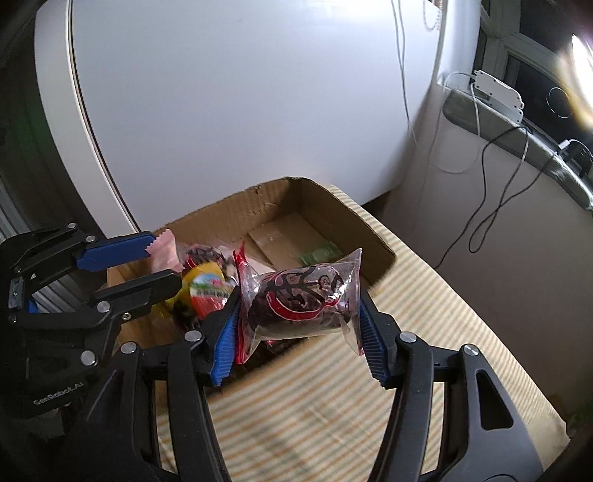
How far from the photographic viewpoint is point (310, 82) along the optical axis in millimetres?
251

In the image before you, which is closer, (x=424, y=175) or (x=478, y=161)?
(x=478, y=161)

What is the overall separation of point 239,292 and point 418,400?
0.294 ft

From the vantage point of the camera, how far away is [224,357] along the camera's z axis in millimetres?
74

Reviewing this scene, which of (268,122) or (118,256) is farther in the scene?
(268,122)

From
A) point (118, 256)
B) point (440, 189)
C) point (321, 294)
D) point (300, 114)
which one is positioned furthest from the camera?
point (440, 189)

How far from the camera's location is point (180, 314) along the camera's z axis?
0.515 ft

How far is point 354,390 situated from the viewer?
6.78 inches

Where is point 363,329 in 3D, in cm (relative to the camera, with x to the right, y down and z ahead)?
(2.8, 4.1, 9.0)

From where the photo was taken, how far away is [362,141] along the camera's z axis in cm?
39.3

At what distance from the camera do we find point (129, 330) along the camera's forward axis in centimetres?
15.8

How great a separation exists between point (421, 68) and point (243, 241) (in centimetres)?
48.6

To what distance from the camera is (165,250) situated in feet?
0.41

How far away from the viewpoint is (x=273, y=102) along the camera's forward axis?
24.6 centimetres

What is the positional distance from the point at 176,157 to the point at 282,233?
0.523ft

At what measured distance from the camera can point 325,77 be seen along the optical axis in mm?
257

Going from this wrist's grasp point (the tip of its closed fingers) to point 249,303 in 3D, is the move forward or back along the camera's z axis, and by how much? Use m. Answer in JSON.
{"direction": "back", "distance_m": 0.034}

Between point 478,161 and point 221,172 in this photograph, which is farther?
point 478,161

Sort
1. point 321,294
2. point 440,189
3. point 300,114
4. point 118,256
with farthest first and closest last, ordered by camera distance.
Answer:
point 440,189
point 300,114
point 118,256
point 321,294

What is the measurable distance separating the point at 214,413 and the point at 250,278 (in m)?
0.16

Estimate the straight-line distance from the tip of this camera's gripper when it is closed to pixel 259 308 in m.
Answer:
0.04

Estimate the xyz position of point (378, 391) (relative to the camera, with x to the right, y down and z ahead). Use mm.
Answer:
(77, 149, 169)

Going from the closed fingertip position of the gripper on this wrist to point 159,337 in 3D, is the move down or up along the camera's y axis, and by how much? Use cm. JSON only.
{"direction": "down", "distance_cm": 7.1}

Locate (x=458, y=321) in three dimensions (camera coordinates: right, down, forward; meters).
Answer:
(0.192, 0.105, 0.210)

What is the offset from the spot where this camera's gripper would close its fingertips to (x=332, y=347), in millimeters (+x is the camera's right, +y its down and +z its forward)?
(32, 74, 72)

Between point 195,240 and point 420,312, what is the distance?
10.72 inches

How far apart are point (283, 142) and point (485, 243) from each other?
0.52 meters
